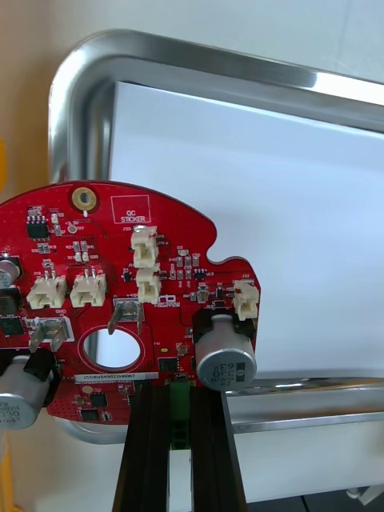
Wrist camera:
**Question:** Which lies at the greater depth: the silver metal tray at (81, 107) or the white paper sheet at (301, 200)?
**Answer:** white paper sheet

